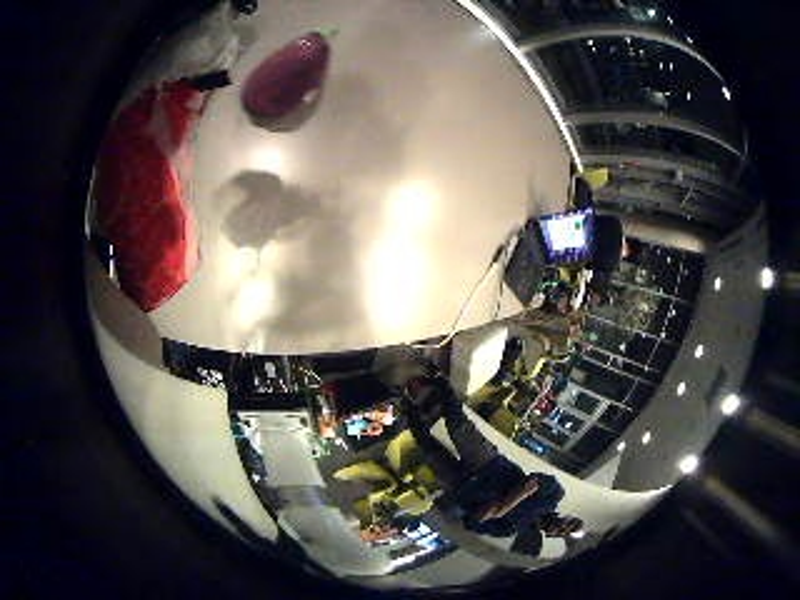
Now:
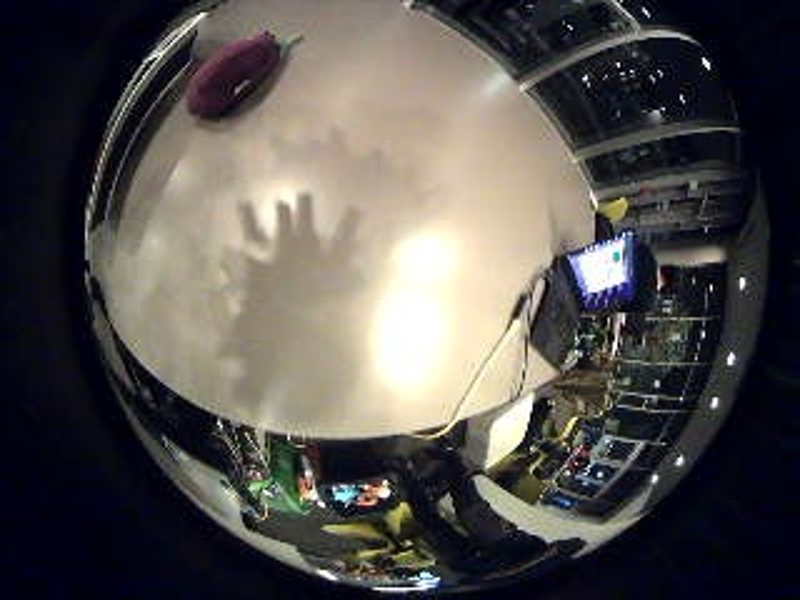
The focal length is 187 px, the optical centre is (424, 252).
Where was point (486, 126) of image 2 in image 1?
[487, 114]
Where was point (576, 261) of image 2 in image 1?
[545, 224]
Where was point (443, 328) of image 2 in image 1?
[449, 266]
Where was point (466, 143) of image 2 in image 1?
[471, 133]
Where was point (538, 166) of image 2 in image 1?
[525, 144]
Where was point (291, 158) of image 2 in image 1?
[356, 155]
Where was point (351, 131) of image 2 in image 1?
[394, 130]
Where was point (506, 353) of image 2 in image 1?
[487, 286]
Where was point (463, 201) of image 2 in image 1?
[466, 180]
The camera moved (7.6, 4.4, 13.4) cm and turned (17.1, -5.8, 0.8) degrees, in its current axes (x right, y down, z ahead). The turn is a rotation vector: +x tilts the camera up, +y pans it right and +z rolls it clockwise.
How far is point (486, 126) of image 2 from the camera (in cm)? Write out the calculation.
Match in image 1: (487, 114)
Lens distortion: too large to triangulate
Estimated depth ≈ 35.9 cm
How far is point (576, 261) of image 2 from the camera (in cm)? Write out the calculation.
Match in image 1: (545, 224)
Lens distortion: too large to triangulate
Estimated depth ≈ 44.0 cm
